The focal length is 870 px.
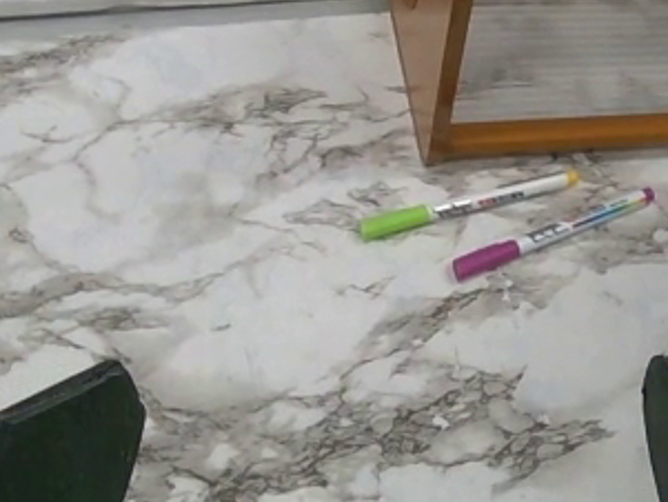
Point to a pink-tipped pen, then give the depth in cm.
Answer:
(553, 232), 50.6 cm

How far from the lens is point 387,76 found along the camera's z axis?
1.899 ft

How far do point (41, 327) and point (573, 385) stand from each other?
0.934ft

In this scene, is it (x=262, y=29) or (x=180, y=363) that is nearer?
(x=180, y=363)

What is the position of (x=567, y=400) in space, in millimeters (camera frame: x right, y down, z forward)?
(125, 80, 455)

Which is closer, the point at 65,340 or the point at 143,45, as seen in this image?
the point at 65,340

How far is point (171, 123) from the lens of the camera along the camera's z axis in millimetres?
553

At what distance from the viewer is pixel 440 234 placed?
51.1 cm

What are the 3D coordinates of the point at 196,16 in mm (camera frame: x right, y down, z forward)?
(-91, -158, 604)

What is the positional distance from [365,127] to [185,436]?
224mm

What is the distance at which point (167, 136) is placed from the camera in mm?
547

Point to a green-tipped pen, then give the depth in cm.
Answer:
(458, 205), 51.6 cm

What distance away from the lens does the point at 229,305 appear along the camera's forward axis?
48.4cm

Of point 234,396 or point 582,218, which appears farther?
point 582,218

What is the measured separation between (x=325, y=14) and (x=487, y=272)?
0.23 metres

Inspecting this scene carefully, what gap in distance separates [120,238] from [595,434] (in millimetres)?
283

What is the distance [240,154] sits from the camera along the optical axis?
0.54m

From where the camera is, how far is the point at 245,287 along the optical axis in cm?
49.0

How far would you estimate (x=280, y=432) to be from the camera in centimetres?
44.4
